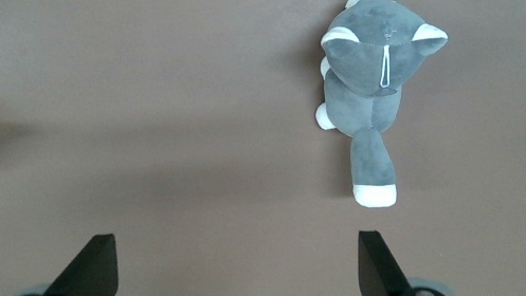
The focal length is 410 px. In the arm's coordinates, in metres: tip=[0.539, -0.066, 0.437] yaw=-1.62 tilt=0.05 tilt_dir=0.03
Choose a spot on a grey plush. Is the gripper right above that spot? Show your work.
Grey plush: pixel (376, 42)
Spot straight below the gripper: (256, 111)
Offset right in the picture ≈ 0.135 m
Offset up in the picture ≈ 0.091 m
Picture right, in the arm's axes = (cos(yaw), sin(yaw)) = (cos(-1.62), sin(-1.62)) = (-0.049, -0.999)
Picture up, in the arm's axes = (-sin(yaw), cos(yaw)) = (0.999, -0.049)
Move = offset right × picture right + offset up × picture up = 0.135 × (-0.049, -0.999) + 0.091 × (0.999, -0.049) = (0.084, -0.139) m
Goal = tip + move = (0.539, -0.066) + (0.084, -0.139) = (0.623, -0.205) m
Length of the move = √(0.084² + (-0.139)²) = 0.162 m
Lined up (within 0.02 m)? 0.162 ≥ 0.02, so no
